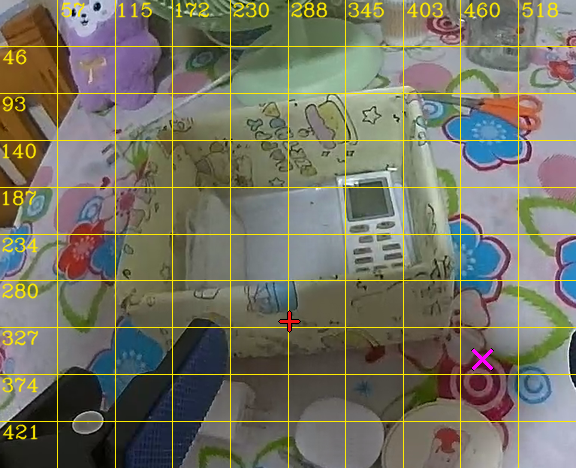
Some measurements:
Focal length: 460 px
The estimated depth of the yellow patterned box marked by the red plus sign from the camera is 26.3 cm.
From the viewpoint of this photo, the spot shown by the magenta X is 28.2 cm away.
